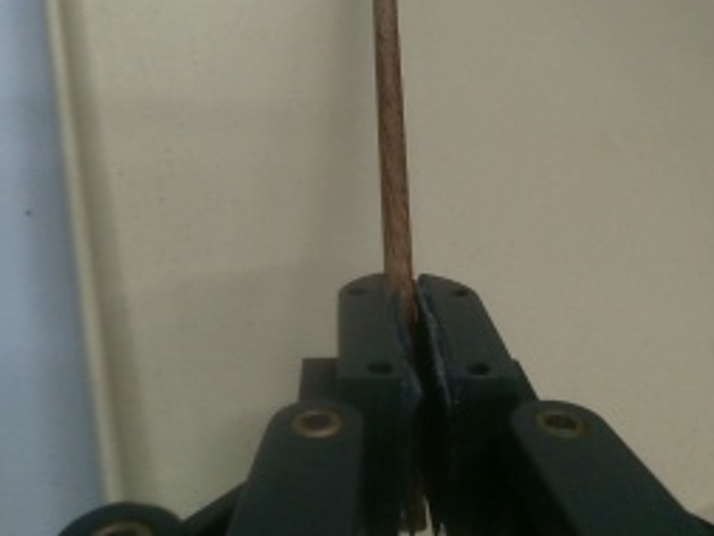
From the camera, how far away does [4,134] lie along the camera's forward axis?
0.130m

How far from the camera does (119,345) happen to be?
119mm

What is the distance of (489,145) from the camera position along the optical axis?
200 mm

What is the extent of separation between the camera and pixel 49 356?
11.3 centimetres

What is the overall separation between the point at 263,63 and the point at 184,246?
0.217 feet

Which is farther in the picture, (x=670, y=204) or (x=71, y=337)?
(x=670, y=204)

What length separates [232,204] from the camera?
0.479 ft

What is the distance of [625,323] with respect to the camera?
186 mm

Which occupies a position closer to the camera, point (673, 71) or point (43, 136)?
point (43, 136)

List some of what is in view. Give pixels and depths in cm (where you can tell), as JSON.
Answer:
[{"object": "tray", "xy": [650, 204], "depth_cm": 22.4}, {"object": "chopstick", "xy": [390, 131]}]

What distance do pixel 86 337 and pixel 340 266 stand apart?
0.061m

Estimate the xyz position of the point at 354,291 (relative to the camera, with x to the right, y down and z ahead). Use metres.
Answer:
(-0.001, 0.004, 0.102)

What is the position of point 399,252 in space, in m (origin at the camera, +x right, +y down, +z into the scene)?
(0.008, -0.003, 0.118)

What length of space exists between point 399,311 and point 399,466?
30 millimetres

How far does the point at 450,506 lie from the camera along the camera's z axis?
0.248 ft

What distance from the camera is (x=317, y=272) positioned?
148mm

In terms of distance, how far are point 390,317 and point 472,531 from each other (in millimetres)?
32

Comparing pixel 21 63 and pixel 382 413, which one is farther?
pixel 21 63
